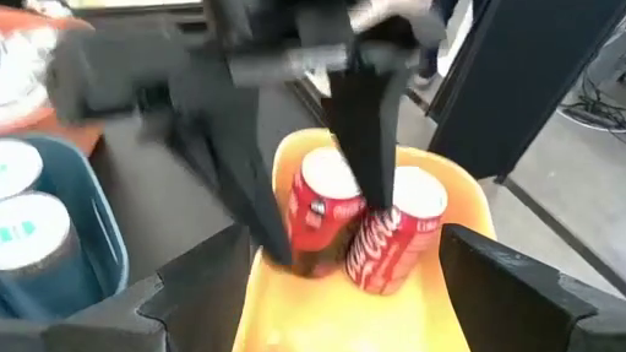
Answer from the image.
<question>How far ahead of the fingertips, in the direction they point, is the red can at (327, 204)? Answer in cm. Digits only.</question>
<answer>19.2</answer>
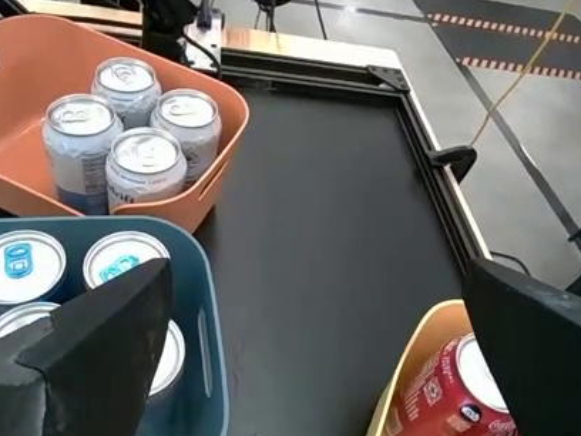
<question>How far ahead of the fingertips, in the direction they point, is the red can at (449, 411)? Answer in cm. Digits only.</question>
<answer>13.7</answer>
